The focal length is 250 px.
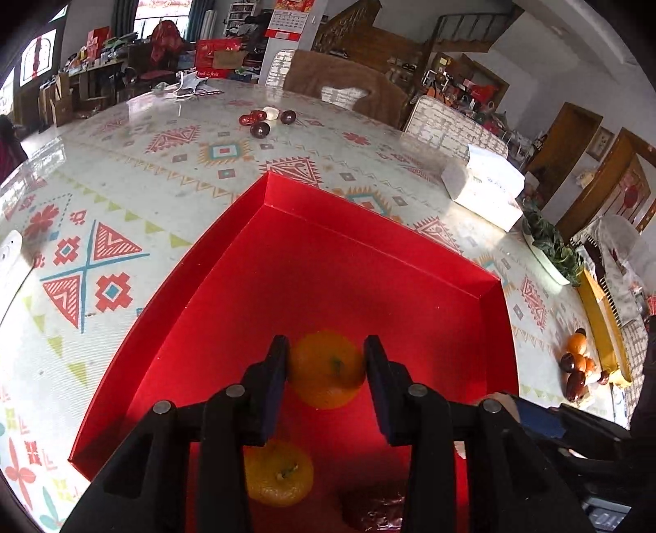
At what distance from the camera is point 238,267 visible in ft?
0.541

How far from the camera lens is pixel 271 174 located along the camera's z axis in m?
0.189

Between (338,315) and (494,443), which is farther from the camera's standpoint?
(338,315)

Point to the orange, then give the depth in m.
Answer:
(325, 369), 0.104 m

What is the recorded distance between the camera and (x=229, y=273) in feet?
0.526

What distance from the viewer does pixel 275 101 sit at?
17.55 inches

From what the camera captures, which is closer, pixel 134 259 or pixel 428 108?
pixel 134 259

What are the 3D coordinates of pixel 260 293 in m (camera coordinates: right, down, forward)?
(-0.043, 0.011, 0.158)

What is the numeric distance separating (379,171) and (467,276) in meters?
0.203

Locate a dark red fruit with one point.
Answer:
(376,510)

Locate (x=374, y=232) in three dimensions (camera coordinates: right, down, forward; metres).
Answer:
(0.039, -0.037, 0.204)

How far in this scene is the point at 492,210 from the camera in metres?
0.344

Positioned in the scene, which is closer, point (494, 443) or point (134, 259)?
point (494, 443)

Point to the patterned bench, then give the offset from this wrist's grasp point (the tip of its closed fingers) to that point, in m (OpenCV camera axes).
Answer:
(123,172), offset (-0.226, -0.150, 0.063)

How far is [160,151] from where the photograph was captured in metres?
0.231

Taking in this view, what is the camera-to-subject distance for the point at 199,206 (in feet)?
0.637

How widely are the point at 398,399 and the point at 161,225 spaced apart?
0.662ft

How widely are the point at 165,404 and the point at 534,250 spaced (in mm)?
559

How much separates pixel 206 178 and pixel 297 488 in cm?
25.9

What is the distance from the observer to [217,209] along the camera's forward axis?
7.77 inches

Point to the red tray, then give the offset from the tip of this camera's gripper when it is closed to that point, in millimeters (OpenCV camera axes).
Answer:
(368, 262), offset (34, -46, 74)
